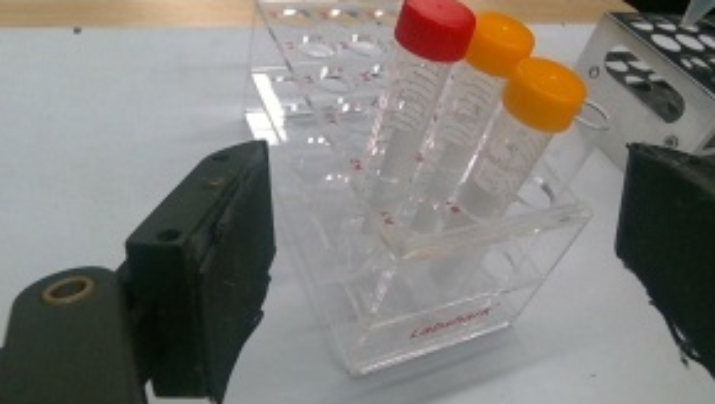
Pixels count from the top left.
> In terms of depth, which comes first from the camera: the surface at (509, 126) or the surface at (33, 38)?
surface at (509, 126)
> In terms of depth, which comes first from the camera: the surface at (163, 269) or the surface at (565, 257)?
surface at (163, 269)
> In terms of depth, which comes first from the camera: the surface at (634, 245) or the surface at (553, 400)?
surface at (634, 245)
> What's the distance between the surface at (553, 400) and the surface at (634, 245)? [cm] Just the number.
13.7
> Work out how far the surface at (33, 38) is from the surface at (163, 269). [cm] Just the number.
29.6
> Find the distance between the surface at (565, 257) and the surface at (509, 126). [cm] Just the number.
14.6
